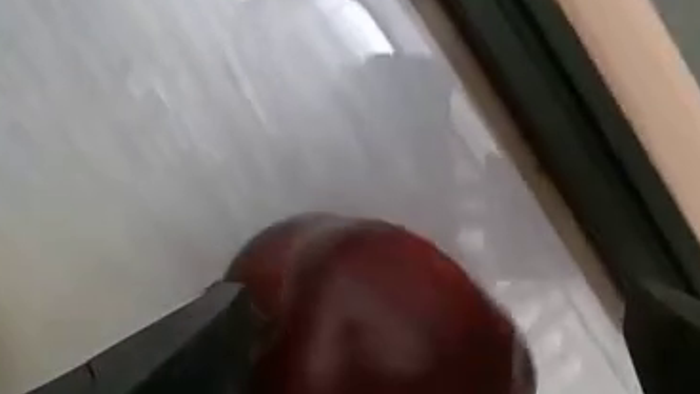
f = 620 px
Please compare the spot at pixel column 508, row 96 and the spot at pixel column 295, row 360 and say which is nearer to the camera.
The spot at pixel column 295, row 360
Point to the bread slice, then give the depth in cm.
Can't see any bread slice
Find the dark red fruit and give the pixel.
column 373, row 375
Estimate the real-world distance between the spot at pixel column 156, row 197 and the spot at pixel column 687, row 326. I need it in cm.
12.8 cm
